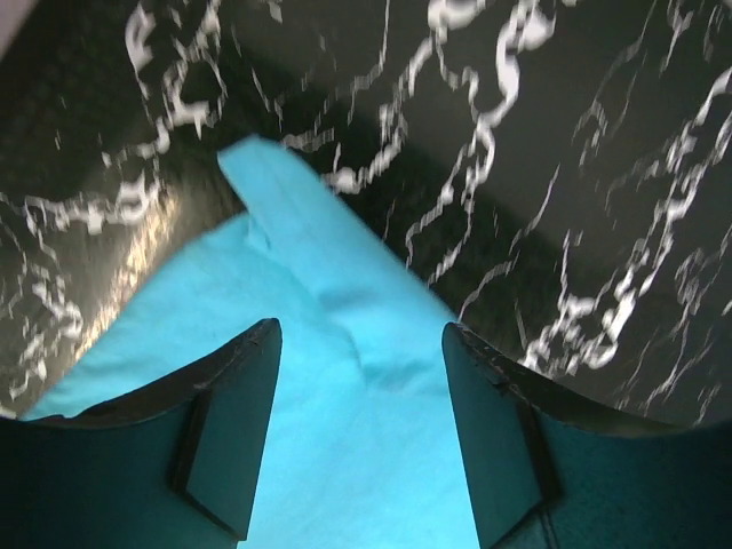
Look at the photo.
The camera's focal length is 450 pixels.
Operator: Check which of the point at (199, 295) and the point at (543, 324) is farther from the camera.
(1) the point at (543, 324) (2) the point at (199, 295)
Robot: (1)
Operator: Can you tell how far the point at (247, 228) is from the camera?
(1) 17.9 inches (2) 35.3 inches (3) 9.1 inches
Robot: (3)
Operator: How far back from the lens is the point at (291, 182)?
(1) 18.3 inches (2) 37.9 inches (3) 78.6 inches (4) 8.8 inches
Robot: (4)
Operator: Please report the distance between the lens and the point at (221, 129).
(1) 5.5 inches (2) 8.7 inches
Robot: (2)
